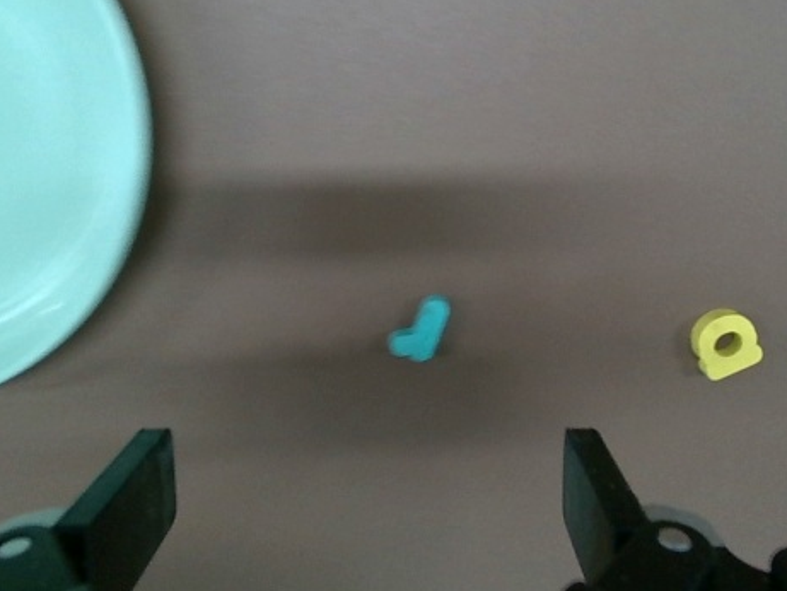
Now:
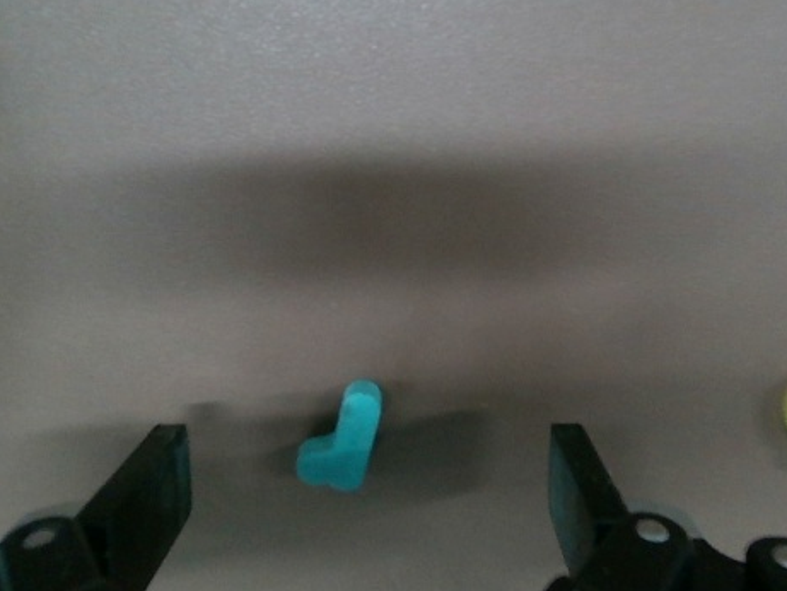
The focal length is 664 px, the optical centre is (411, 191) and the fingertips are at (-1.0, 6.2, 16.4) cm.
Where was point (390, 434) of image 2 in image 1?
[453, 327]
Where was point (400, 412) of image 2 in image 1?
[460, 315]
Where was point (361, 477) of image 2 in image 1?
[432, 351]
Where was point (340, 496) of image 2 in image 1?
[417, 362]
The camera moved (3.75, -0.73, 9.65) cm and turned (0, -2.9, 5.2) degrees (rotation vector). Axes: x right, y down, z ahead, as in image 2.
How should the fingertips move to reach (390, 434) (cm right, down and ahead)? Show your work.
Same point in image 1: (453, 327)
Lens distortion: small
Without the rotation = (453, 327) rotated by (0, 2.9, -5.2) degrees = (499, 322)
Shift in y = 322 - 434 = -112 px
Pixels from centre = 322 - 191 = 131 px
Depth = (focal length * move down - pixels from centre * move ahead) / shift = (664 * (-0.73) - 131 * 9.65) / (-112) = (-484.72 - 1264.15) / (-112) = -1748.87 / (-112) = 15.6 cm
Right of the camera = (x - centre x) * depth / focal length = (390 - 411) * 15.6 / 664 = -0.5 cm
Down from the camera = (y - centre y) * depth / focal length = (434 - 191) * 15.6 / 664 = 5.7 cm
Offset = (right, down, depth) - fingertips = (-0.5, 5.7, 15.6) - (-1.0, 6.2, 16.4) = (0.5, -0.5, -0.8) cm
Between the fingers? yes
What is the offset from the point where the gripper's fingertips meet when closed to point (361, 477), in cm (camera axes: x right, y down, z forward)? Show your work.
Same point in image 1: (432, 351)
Lens distortion: small
Without the rotation = (432, 351) rotated by (0, 2.9, -5.2) degrees = (480, 347)
Shift in y = 347 - 477 = -130 px
Pixels from centre = 347 - 191 = 156 px
Depth = (focal length * move down - pixels from centre * move ahead) / shift = (664 * (-0.73) - 156 * 9.65) / (-130) = (-484.72 - 1505.4) / (-130) = -1990.12 / (-130) = 15.3 cm
Right of the camera = (x - centre x) * depth / focal length = (361 - 411) * 15.3 / 664 = -1.2 cm
Down from the camera = (y - centre y) * depth / focal length = (477 - 191) * 15.3 / 664 = 6.6 cm
Offset = (right, down, depth) - fingertips = (-1.2, 6.6, 15.3) - (-1.0, 6.2, 16.4) = (-0.2, 0.4, -1.1) cm
Between the fingers? yes
